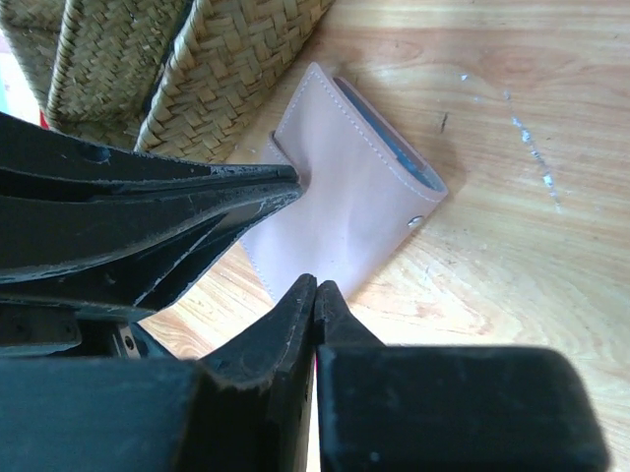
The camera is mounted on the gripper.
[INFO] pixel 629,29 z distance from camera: 0.111 meters
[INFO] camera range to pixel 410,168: 0.157 meters
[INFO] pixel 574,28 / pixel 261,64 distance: 0.119 meters
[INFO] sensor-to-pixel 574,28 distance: 0.119 meters
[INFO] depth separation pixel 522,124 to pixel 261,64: 0.047 meters
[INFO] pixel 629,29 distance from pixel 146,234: 0.149 meters
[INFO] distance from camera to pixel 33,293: 0.110 meters
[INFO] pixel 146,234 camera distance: 0.129 meters
